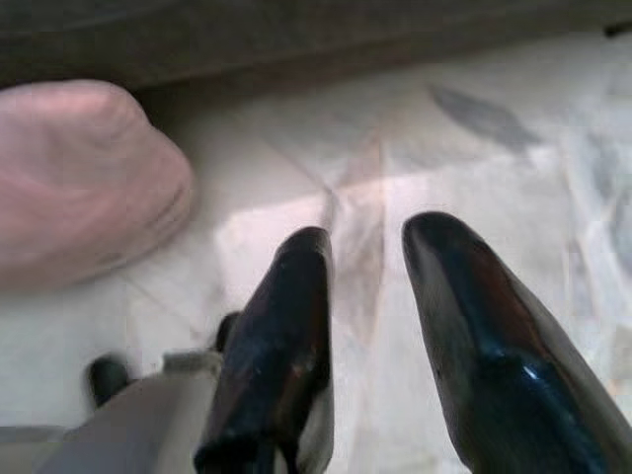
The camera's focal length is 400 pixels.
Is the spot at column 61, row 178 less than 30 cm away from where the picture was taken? No.
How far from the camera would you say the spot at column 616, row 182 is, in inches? 28.4 in.
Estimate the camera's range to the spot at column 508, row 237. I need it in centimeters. 67.2 cm.
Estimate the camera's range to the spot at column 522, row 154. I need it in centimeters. 74.6 cm.
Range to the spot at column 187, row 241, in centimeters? 64.2 cm.
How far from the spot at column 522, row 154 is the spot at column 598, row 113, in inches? 8.2 in.
